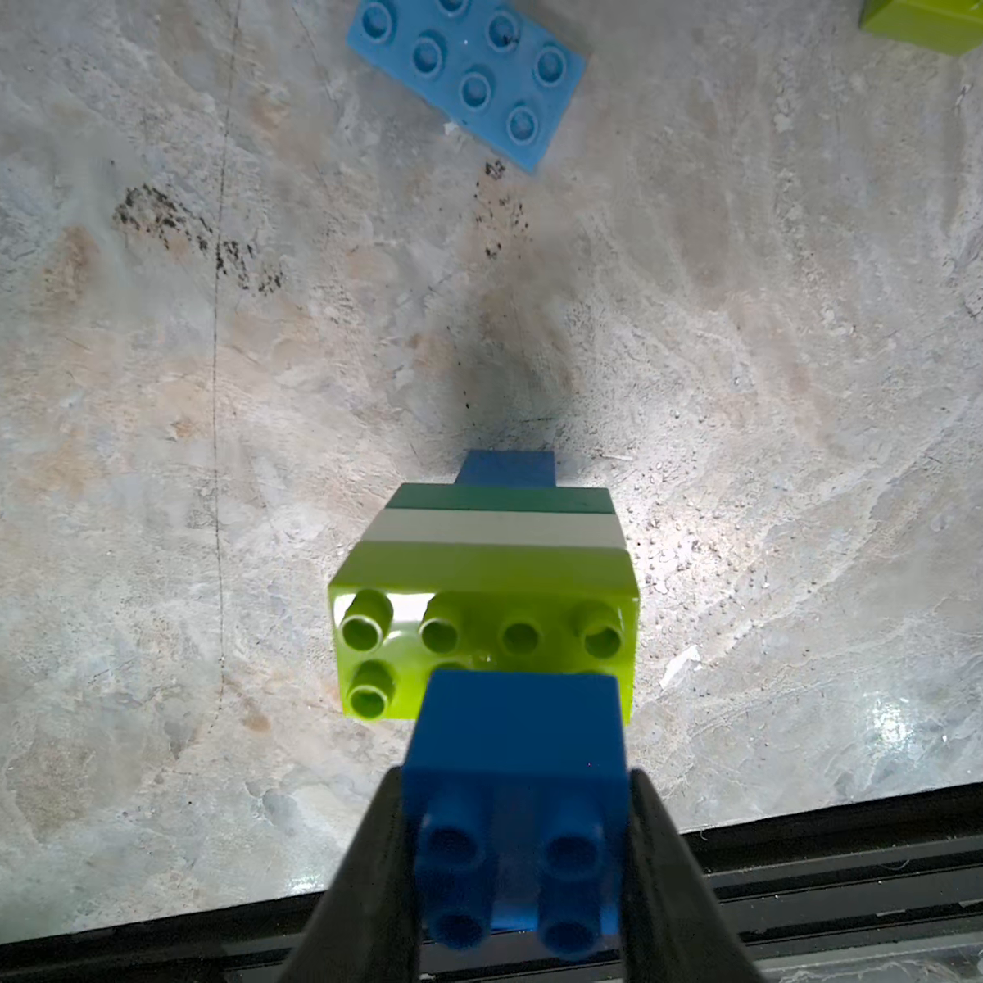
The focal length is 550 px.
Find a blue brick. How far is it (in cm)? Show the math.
Location: (515, 766)
Edges: (405, 811), (626, 817)
Size in pixels = √((626 - 405)² + (817 - 811)²) = 221 px
True size ≈ 3.1 cm
Depth = focal length × true size / size in pixels = 550 × 3.1 / 221 = 7.7 cm
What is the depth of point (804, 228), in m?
0.181
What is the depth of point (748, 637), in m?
0.225
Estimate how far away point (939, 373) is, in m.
0.193
